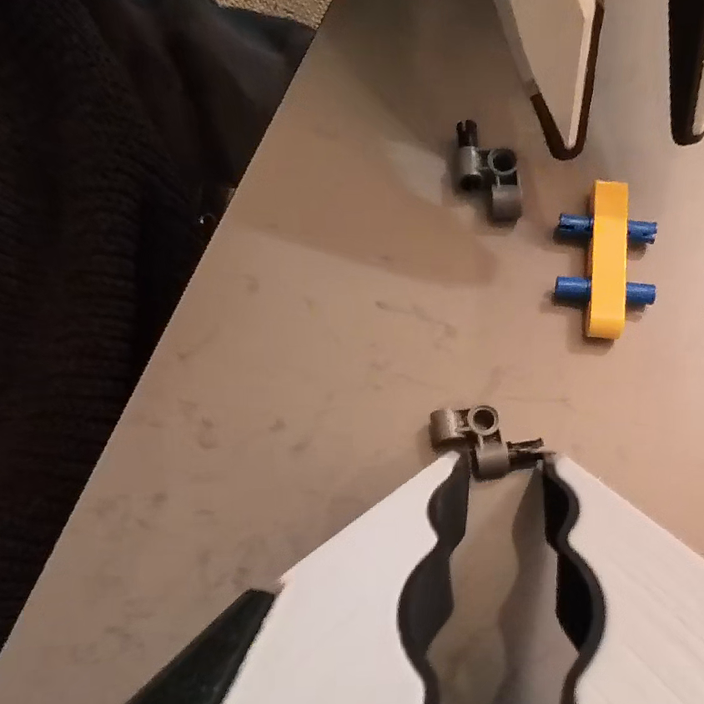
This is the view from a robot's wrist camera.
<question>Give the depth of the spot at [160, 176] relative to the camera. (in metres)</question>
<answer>The spot at [160, 176] sits about 0.269 m away.</answer>
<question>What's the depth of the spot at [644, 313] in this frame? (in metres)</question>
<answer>Approximately 0.161 m.</answer>
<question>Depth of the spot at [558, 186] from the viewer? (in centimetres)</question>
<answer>Estimated at 17.8 cm.</answer>
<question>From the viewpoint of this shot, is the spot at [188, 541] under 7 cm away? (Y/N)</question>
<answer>N</answer>
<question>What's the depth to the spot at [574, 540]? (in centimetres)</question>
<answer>Approximately 9.6 cm.</answer>
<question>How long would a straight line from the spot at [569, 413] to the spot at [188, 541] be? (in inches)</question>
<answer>About 3.6 in, straight-line.</answer>
